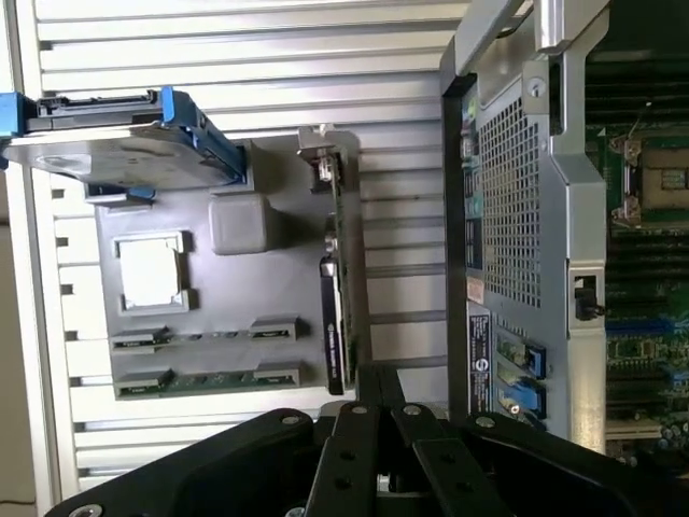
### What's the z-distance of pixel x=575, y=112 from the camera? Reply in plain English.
7.7 in, roughly.

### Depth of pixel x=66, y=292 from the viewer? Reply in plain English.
Looks like 14.1 in.

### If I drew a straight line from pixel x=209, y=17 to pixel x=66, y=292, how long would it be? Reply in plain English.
approx 10.3 in

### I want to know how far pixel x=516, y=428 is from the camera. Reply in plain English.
Its depth is about 4.0 in.

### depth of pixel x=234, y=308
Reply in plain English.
About 13.8 in from the camera.

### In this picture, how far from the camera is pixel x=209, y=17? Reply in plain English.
Its depth is about 13.8 in.

